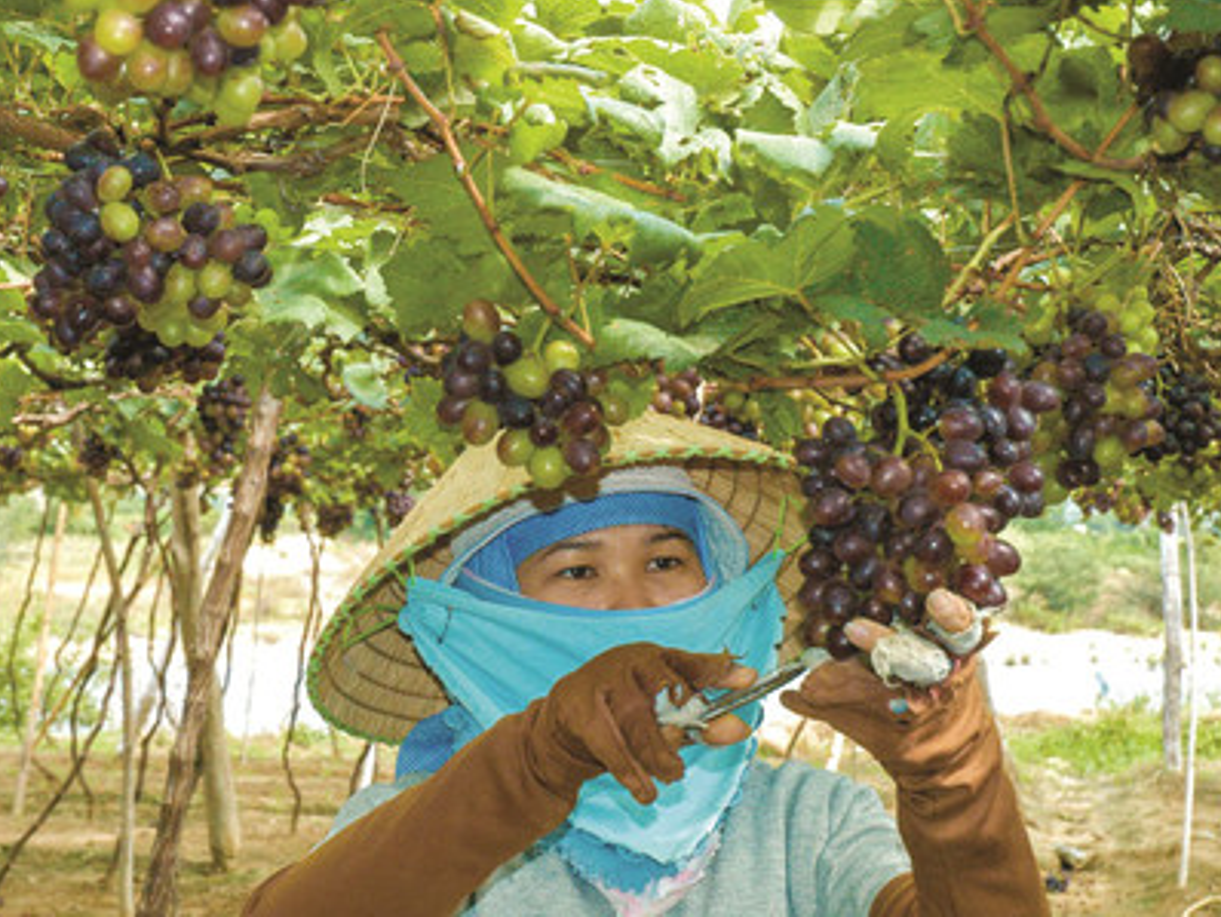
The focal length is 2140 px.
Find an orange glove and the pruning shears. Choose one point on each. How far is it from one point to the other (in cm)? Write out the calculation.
Orange glove: at (627, 719), depth ~ 142.4 cm
Pruning shears: at (734, 697), depth ~ 138.4 cm
Gap across the image ~ 6.9 cm
Depth gap = 142.4 - 138.4 = 4.0 cm
Total distance = sqrt(gap across the image**2 + depth gap**2) = sqrt(6.9**2 + 4.0**2) = 8.0 cm
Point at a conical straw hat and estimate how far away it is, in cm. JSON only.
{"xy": [473, 489], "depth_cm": 174.8}
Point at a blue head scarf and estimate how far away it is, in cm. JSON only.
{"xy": [562, 639], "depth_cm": 168.5}
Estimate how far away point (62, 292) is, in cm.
150.1
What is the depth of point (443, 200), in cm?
143.8
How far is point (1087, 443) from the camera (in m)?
1.666
